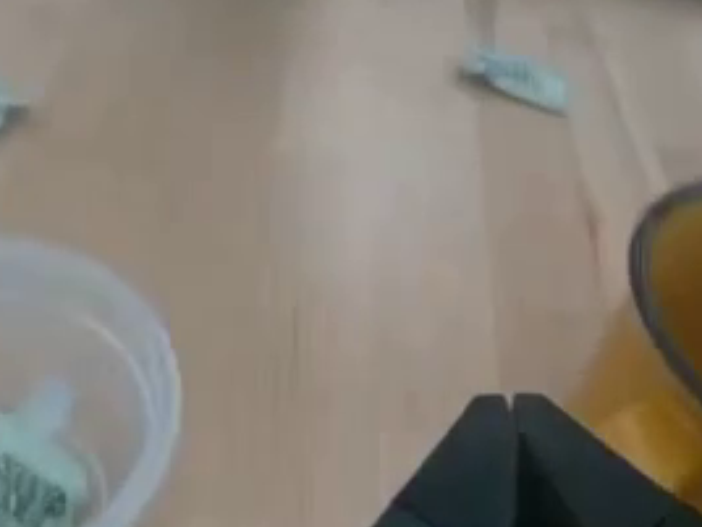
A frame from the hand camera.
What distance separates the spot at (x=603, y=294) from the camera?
33.6cm.

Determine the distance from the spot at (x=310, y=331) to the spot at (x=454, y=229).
8.6cm.

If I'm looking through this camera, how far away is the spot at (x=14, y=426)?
24.2cm.

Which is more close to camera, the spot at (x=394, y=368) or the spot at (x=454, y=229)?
The spot at (x=394, y=368).

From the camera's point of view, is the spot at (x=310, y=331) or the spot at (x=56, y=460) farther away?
The spot at (x=310, y=331).

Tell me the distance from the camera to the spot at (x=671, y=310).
25.5cm.

